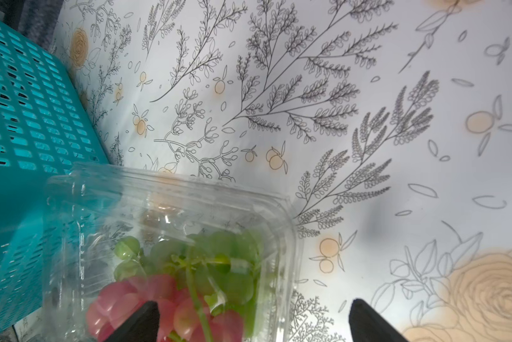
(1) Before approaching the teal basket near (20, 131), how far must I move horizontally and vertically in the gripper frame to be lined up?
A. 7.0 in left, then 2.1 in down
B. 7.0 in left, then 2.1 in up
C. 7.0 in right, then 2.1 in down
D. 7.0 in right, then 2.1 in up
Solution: B
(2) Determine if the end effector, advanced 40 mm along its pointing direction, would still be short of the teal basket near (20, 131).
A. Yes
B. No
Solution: A
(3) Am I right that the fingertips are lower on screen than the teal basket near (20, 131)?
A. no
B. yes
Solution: B
